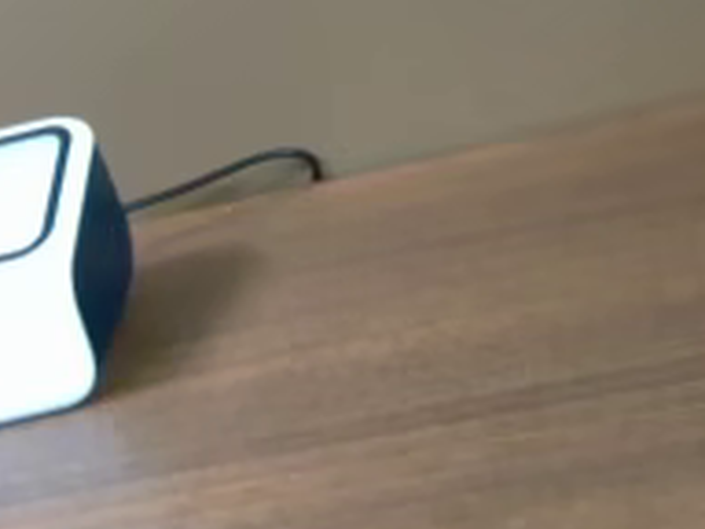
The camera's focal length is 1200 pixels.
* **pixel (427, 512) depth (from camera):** 40 cm.
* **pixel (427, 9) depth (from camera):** 60 cm.
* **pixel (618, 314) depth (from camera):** 46 cm.
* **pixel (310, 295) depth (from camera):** 55 cm.
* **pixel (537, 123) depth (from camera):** 62 cm.
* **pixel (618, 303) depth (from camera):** 47 cm.
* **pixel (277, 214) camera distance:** 63 cm.
